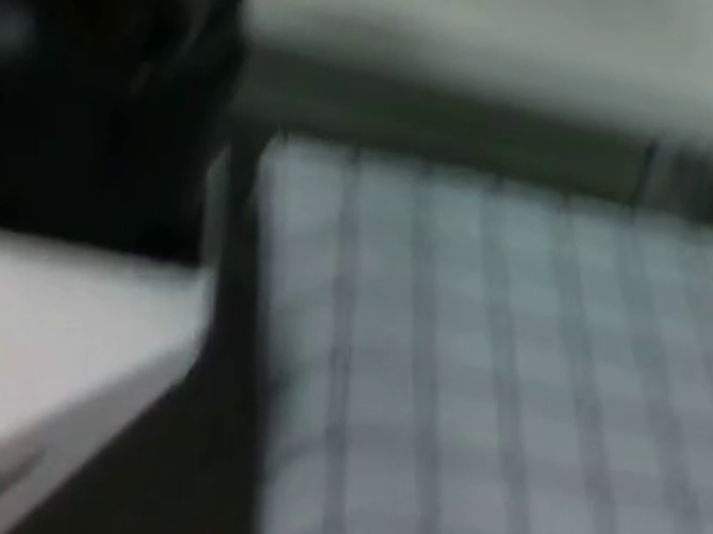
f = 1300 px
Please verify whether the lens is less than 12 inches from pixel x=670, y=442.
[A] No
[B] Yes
A
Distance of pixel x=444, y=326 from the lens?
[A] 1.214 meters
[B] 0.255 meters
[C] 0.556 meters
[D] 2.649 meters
C
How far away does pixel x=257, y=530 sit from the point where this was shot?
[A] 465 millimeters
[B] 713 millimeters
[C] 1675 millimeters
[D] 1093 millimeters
A
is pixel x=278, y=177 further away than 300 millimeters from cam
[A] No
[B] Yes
B
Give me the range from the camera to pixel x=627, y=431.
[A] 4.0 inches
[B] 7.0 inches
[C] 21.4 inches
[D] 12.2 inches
C
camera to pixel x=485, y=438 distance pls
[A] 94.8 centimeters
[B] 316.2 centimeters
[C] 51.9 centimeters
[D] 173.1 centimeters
C
